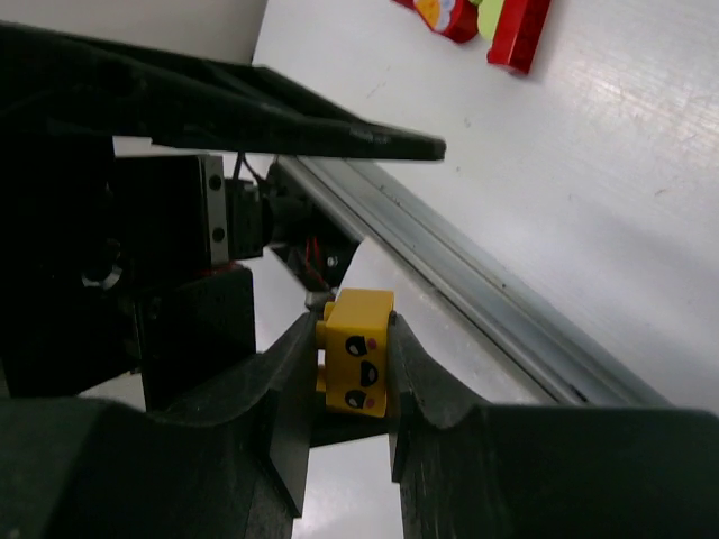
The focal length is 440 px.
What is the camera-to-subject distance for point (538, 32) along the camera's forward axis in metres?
0.330

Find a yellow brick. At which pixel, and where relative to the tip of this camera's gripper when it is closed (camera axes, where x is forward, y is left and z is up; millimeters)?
(357, 352), offset (-18, -2, -6)

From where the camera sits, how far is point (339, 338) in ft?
0.430

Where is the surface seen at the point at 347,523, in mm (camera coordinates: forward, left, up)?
(554, 27, -326)

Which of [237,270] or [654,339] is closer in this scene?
[237,270]

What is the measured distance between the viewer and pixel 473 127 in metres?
0.381

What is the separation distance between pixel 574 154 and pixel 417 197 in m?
0.154

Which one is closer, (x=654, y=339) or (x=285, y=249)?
(x=654, y=339)

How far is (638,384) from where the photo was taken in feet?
0.998

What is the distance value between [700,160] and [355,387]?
26.8cm

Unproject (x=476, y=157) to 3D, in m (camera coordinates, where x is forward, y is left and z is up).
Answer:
(0.382, -0.093, 0.094)

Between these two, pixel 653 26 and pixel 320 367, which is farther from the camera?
pixel 653 26

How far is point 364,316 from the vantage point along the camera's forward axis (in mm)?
137

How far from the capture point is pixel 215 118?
0.351 ft

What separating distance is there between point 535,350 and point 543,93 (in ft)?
0.671

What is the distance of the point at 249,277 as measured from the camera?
0.593 ft

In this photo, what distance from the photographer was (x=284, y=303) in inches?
24.58

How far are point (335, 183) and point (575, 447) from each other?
20.15 inches
